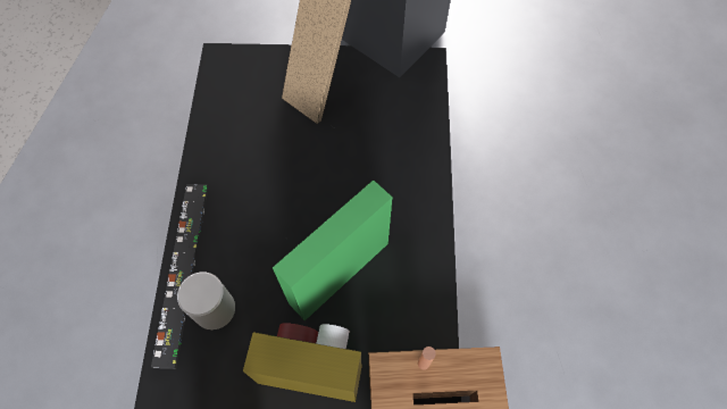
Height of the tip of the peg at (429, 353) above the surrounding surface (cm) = 4.3 cm
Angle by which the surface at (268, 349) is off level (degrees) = 0°
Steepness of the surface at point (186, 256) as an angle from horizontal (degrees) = 0°
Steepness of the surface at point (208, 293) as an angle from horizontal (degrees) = 0°
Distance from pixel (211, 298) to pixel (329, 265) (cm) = 9.9 cm
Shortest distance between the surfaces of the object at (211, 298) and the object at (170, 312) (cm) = 0.6 cm
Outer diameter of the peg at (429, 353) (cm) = 0.9 cm
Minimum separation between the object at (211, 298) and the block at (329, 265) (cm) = 4.7 cm
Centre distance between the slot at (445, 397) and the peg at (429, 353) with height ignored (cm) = 2.9 cm
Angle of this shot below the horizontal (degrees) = 65°
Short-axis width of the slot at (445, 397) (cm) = 0.9 cm
